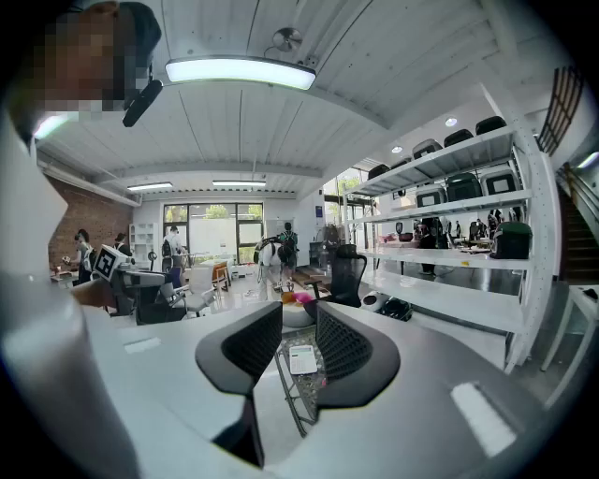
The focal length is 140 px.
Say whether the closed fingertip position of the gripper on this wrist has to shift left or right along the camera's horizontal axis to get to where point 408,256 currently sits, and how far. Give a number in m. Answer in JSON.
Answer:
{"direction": "right", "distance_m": 1.012}

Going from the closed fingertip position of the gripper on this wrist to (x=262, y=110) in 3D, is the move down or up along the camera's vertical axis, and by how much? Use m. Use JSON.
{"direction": "up", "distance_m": 1.616}

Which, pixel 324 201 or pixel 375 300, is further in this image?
pixel 324 201

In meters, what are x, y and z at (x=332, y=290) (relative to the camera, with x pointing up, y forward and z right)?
(-0.767, 1.751, 0.414)

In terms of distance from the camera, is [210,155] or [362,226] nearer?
[210,155]

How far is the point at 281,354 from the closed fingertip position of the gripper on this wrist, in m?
0.790

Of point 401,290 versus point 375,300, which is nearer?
point 401,290

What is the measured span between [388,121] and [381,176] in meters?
1.136

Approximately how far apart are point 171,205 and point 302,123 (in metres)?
4.662

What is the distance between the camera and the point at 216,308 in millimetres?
2205

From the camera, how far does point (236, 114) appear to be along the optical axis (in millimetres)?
1415

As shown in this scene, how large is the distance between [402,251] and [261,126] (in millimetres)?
2503

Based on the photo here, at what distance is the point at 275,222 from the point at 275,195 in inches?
36.12

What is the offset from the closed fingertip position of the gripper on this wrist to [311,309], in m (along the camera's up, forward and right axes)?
(-0.818, 1.365, 0.119)

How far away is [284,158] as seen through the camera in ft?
8.780

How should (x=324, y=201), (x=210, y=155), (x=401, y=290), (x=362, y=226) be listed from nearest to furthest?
(x=401, y=290)
(x=210, y=155)
(x=324, y=201)
(x=362, y=226)

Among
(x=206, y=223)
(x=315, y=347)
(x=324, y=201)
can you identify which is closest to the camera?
(x=315, y=347)

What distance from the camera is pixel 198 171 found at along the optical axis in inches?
90.15

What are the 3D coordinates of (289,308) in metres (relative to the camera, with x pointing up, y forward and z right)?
(-1.089, 1.865, -0.168)

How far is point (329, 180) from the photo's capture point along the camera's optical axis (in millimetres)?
3290

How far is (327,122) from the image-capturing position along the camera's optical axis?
1.715m

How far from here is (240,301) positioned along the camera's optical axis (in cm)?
255.2

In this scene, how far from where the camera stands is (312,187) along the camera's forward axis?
3.960 metres

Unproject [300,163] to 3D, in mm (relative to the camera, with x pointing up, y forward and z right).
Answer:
(1534, 2918, -10)

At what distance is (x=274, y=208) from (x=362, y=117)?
12.236ft

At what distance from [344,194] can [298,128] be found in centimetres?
123.1

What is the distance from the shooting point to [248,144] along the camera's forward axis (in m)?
2.095
